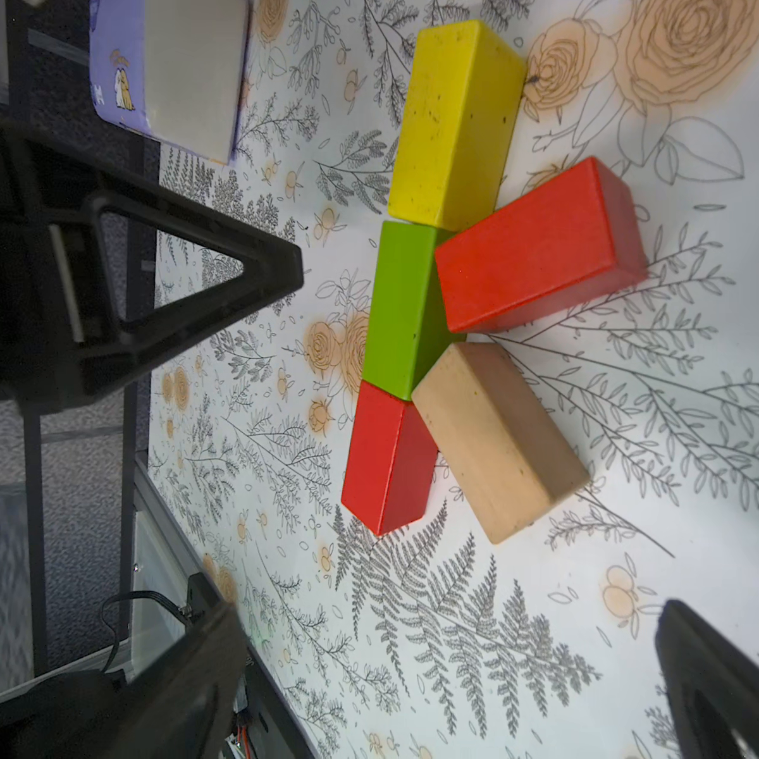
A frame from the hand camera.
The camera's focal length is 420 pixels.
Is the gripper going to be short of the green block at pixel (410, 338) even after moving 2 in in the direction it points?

yes

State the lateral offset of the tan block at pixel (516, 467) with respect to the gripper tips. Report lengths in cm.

2.2 cm right

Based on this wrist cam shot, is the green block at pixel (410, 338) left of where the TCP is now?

yes

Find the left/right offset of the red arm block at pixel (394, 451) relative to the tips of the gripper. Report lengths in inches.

0.8 in left

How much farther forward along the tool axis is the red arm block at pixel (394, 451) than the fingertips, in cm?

approx. 7.8 cm

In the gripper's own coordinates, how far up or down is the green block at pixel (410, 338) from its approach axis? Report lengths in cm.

3.0 cm up

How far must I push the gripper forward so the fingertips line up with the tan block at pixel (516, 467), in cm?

approx. 4.5 cm

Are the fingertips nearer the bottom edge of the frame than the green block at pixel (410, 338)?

yes

